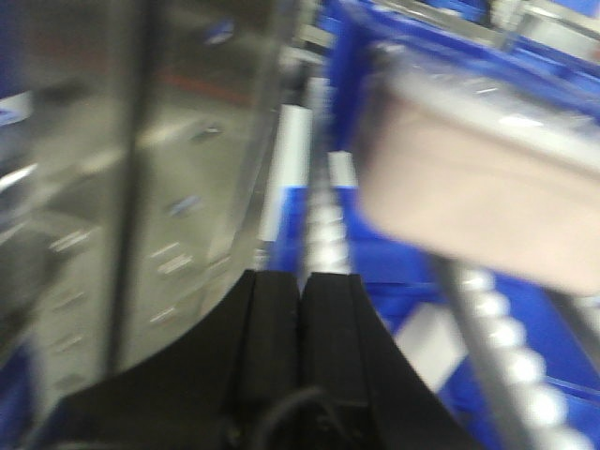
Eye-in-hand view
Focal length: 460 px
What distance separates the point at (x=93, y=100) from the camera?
About 7.9 in.
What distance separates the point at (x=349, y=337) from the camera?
About 3.4 in.
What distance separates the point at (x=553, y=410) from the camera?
About 11.9 in.
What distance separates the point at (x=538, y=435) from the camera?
About 11.3 in.
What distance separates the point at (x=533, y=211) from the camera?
About 14.9 in.
